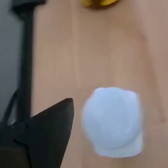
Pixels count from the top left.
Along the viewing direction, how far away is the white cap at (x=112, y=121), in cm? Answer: 11.8
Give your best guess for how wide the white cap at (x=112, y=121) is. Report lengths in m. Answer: 0.040
